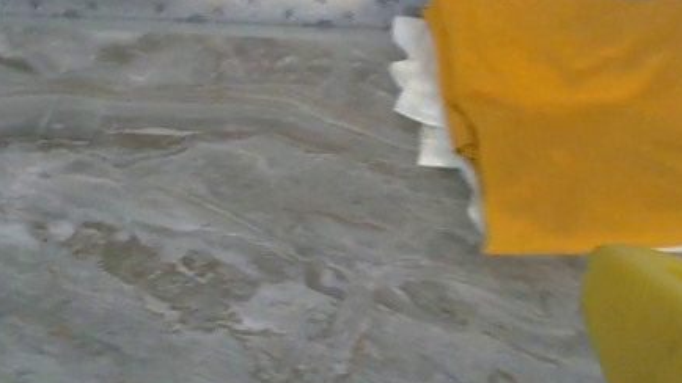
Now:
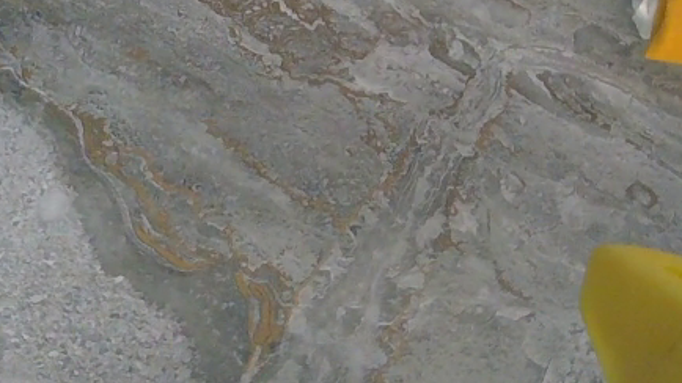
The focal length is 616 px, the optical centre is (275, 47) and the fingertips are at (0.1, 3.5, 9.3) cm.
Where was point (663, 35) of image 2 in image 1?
[490, 232]
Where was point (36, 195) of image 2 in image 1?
out of view
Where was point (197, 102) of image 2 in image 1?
[109, 367]
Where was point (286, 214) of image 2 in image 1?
out of view
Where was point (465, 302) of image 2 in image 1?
out of view
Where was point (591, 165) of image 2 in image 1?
[453, 362]
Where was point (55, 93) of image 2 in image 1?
out of view
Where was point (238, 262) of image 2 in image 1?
out of view
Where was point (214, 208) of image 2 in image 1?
out of view
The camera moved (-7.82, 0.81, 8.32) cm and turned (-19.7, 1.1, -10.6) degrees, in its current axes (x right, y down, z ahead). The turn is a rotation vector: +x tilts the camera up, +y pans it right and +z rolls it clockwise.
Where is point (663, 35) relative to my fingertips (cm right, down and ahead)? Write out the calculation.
Match in image 1: (490, 232)
Lens distortion: small
Without the rotation = (490, 232) rotated by (19.7, -1.1, 10.6) degrees = (450, 49)
Shift in x = 450 - 663 = -213 px
Pixels from centre = 450 - 275 = 175 px
Depth = (focal length * move right - pixels from centre * move ahead) / shift = (616 * (-7.82) - 175 * 8.32) / (-213) = (-4817.12 - 1456) / (-213) = -6273.12 / (-213) = 29.5 cm
Right of the camera: about 18.8 cm
Down from the camera: about -0.6 cm
From the fingertips = (right, down, depth) - fingertips = (18.8, -0.6, 29.5) - (0.1, 3.5, 9.3) = (18.7, -4.1, 20.2) cm
Would closing now pinch that exact spot? no
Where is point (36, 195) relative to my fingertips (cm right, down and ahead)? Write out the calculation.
Match in image 1: out of view, so can't triangulate
Estimated depth: about 24.4 cm
Right of the camera = (x - centre x) * depth / focal length = (36 - 275) * 24.4 / 616 = -9.5 cm
Down from the camera = (y - centre y) * depth / focal length = (195 - 47) * 24.4 / 616 = 5.9 cm
From the fingertips = (right, down, depth) - fingertips = (-9.5, 5.9, 24.4) - (0.1, 3.5, 9.3) = (-9.6, 2.4, 15.1) cm
Would closing now pinch that exact spot? no
